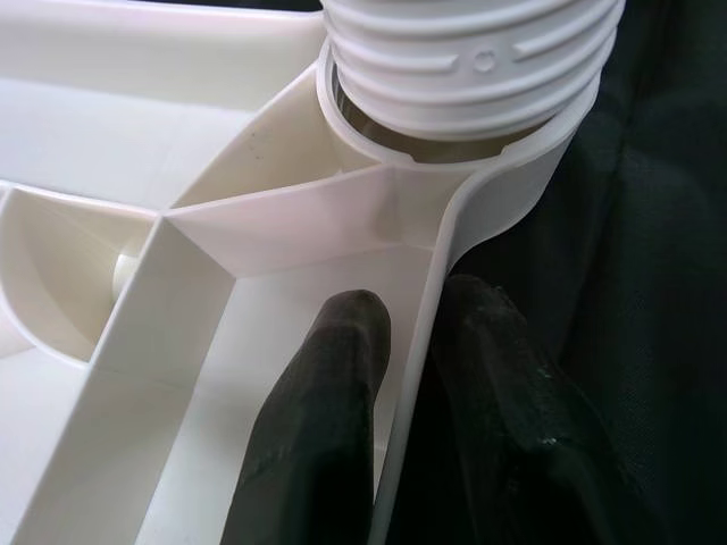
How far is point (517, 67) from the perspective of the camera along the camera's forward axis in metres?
0.069

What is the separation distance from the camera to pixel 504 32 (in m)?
0.065

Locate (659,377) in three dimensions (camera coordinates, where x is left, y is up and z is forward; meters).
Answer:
(-0.059, -0.021, 0.092)

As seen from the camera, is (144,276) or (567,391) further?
(144,276)

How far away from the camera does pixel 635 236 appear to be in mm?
109

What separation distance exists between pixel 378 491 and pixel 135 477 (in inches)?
2.57

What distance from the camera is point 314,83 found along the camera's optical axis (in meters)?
0.103

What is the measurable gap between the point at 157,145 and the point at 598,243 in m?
0.139

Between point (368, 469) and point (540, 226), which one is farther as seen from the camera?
point (540, 226)

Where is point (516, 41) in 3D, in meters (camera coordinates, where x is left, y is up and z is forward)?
(-0.021, 0.033, 0.066)

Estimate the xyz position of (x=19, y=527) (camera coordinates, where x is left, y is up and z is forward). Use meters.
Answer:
(0.064, -0.047, 0.084)

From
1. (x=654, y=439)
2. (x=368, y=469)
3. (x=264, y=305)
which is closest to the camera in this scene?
(x=368, y=469)

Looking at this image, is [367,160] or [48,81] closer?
[367,160]

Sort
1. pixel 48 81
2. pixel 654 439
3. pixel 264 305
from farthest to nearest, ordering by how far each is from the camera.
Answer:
pixel 48 81, pixel 264 305, pixel 654 439

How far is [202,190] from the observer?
11.2 cm

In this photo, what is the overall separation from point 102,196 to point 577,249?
0.142 metres

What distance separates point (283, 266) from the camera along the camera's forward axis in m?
0.123

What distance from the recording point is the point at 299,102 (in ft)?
0.355

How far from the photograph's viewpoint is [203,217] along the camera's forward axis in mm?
103

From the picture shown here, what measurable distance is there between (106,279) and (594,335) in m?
0.127

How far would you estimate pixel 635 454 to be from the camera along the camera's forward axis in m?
0.088

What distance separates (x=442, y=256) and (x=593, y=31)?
4.1 centimetres

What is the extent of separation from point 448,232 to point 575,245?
0.038 meters
